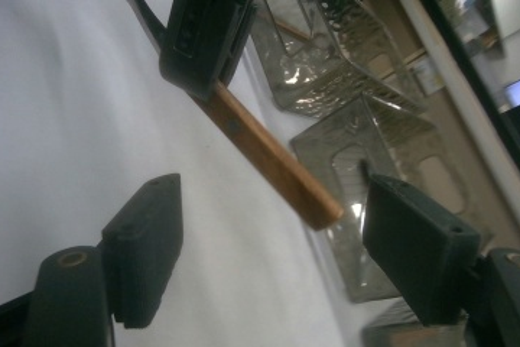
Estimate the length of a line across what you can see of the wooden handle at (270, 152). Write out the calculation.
Actual size ≈ 1.4 cm
Endpoints: (256, 167), (280, 144)
Size in pixels = √((280 − 256)² + (167 − 144)²) = 33 px
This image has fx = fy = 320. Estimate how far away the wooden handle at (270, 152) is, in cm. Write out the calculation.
Depth = focal length × actual size ÷ size in pixels = 320 × 1.4 ÷ 33 = 13.6 cm
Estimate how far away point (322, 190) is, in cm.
13.1
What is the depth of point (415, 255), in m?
0.08
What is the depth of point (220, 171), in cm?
21.1
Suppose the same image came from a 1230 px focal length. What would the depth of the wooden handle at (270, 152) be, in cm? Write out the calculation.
Depth = focal length × actual size ÷ size in pixels = 1230 × 1.4 ÷ 33 = 52.2 cm
